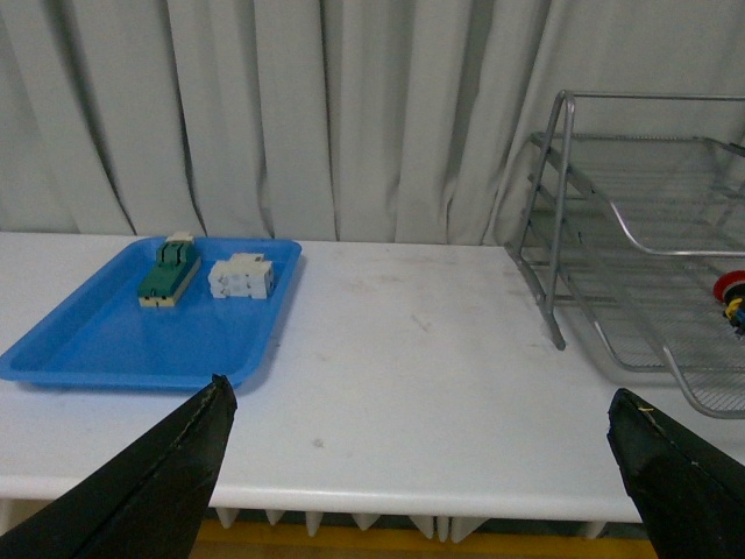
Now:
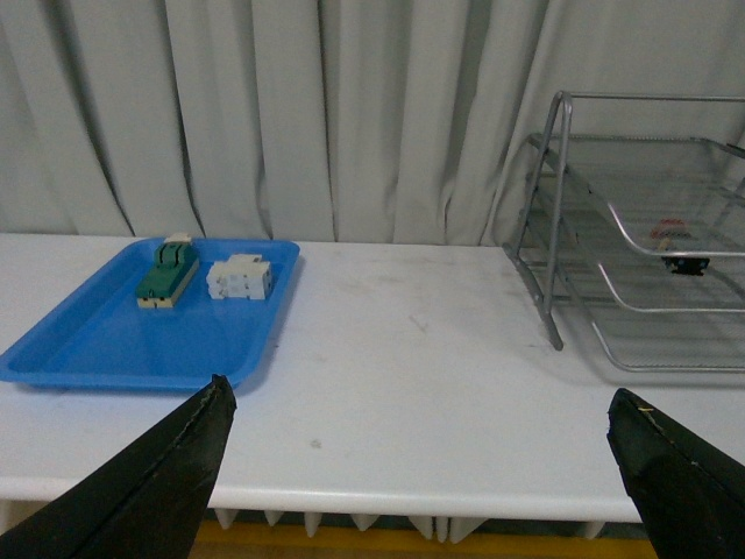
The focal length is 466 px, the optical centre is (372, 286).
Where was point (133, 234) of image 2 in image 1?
[134, 233]
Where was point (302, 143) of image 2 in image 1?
[303, 142]
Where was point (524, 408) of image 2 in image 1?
[526, 407]
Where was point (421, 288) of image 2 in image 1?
[423, 287]
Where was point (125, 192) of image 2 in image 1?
[126, 191]
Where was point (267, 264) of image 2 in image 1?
[268, 264]
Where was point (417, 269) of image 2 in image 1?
[419, 269]
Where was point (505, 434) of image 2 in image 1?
[507, 434]
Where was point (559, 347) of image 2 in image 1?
[561, 347]
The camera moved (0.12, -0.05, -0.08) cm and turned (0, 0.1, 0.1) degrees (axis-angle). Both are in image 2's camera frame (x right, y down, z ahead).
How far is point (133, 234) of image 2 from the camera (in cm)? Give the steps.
In image 1: (134, 233)
Lens distortion: small
Corrected for the turn = (134, 233) rotated by (0, -0.1, -0.1) degrees = (133, 233)
Parallax in y = 233 - 234 = -1 px, too small to triangulate
Depth by eye: about 76.9 cm
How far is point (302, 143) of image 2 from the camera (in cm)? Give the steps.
In image 1: (303, 142)
Lens distortion: small
Corrected for the turn = (303, 142) rotated by (0, -0.1, -0.1) degrees = (302, 142)
Parallax in y = 142 - 143 = -1 px, too small to triangulate
Depth by eye: about 65.8 cm
